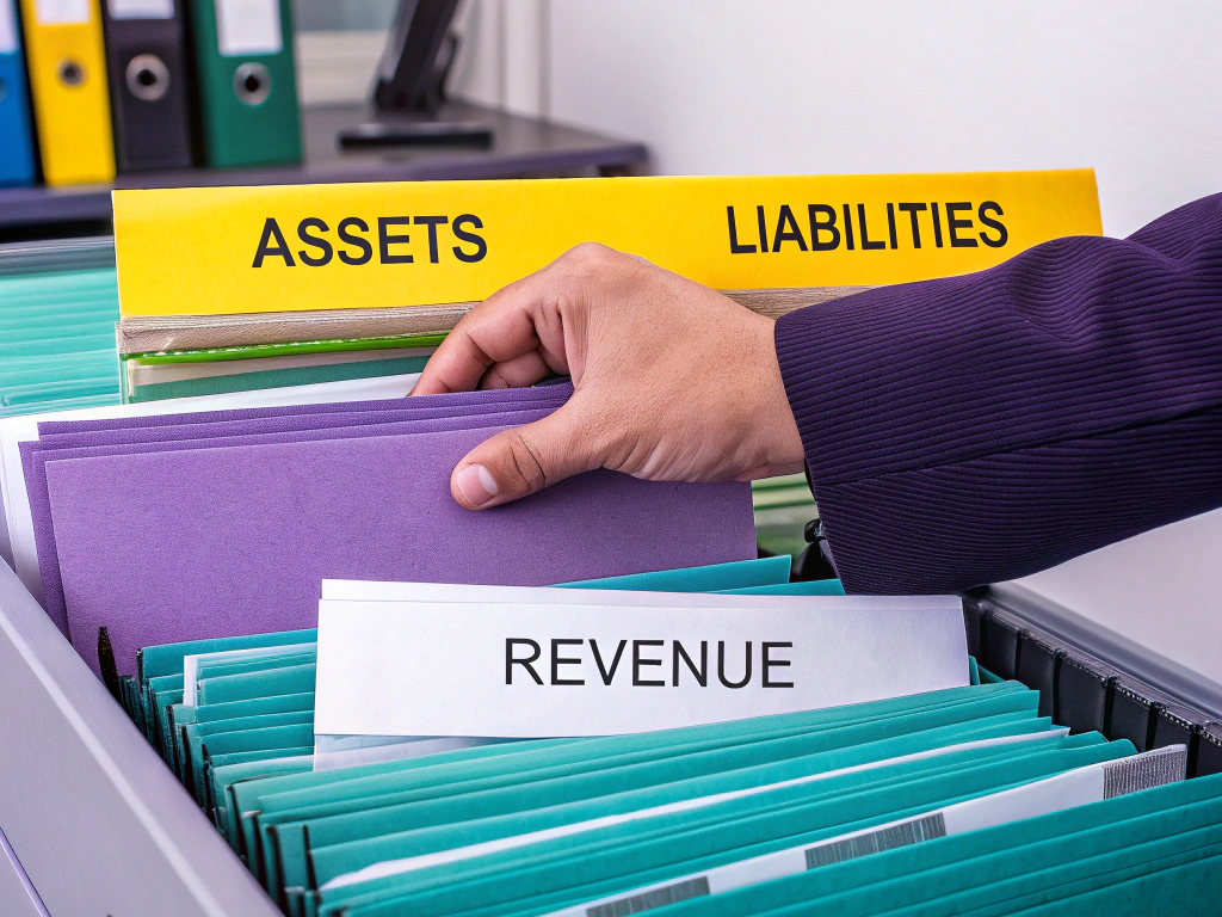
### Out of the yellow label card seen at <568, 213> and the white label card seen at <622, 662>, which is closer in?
The white label card.

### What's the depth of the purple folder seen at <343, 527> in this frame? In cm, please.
~63.7 cm.

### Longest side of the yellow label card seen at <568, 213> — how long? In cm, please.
~40.3 cm.

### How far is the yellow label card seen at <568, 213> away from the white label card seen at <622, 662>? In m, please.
~0.218 m.

